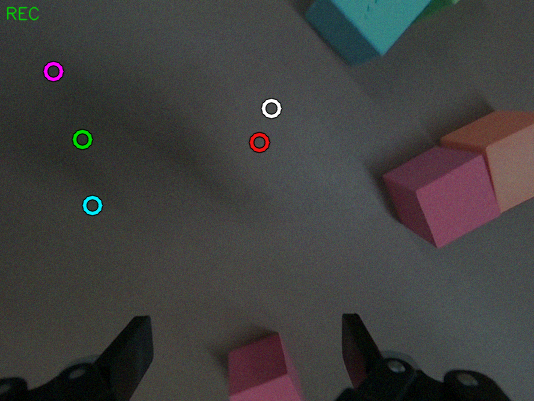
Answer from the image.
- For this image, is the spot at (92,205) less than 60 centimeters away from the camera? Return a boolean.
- true
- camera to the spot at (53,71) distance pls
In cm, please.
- approx. 25.8 centimeters
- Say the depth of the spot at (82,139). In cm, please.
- approx. 27.4 centimeters
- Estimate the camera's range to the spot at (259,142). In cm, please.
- approx. 28.9 centimeters
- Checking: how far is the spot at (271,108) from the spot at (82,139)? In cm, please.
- approx. 16.4 centimeters
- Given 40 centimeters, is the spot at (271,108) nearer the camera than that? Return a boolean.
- true
